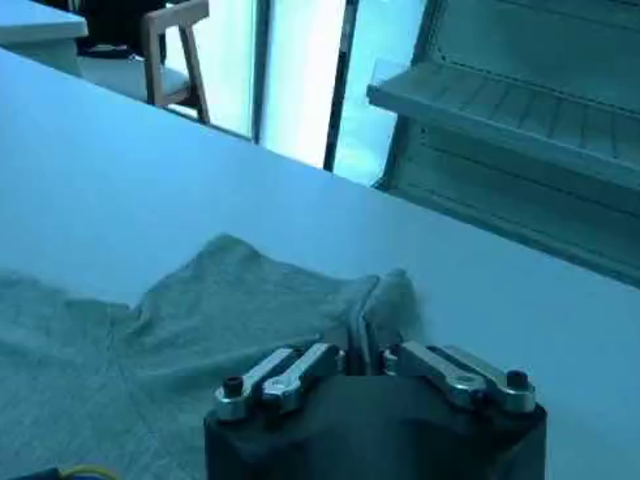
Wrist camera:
Distance of the surface at (222,118) from the lens, in metres?
1.97m
Could you estimate how far the surface at (227,46) is from the camera, in metres?
1.88m
From the camera, how far is the surface at (218,86), in metres?
1.94m
Looking at this photo, what's the depth of the surface at (288,73), in metres?
1.78m
What is the distance between the camera and the surface at (243,118), in metres?
1.93m
